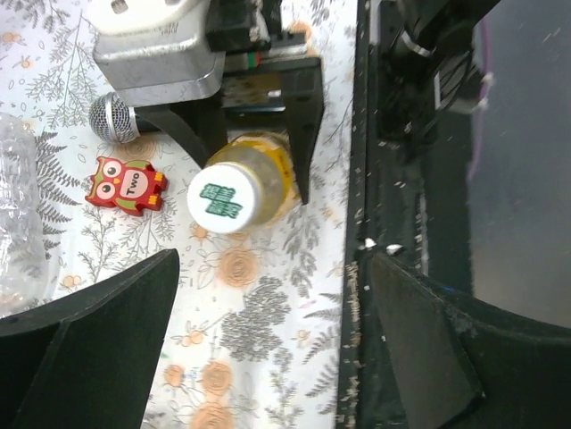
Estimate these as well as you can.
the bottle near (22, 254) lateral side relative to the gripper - Left.
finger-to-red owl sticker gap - 25.0 centimetres.
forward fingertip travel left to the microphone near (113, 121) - 20.1 centimetres.
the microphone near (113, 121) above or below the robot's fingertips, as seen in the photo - Above.
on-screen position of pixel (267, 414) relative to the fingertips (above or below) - Below.
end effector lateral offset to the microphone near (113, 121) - 15.8 centimetres left.
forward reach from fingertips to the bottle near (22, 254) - 10.5 centimetres.
